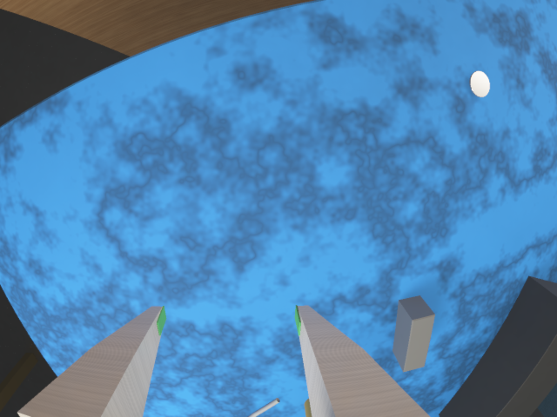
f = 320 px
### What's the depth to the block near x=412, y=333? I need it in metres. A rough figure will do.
0.23 m

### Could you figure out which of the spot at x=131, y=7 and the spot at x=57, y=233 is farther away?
the spot at x=131, y=7

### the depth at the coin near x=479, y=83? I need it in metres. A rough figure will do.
0.21 m

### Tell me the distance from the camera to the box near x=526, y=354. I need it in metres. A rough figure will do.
0.24 m

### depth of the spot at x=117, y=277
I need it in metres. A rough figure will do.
0.24 m

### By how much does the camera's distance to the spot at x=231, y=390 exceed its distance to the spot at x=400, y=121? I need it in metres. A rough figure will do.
0.06 m

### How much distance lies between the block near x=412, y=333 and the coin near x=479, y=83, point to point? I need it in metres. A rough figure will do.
0.21 m

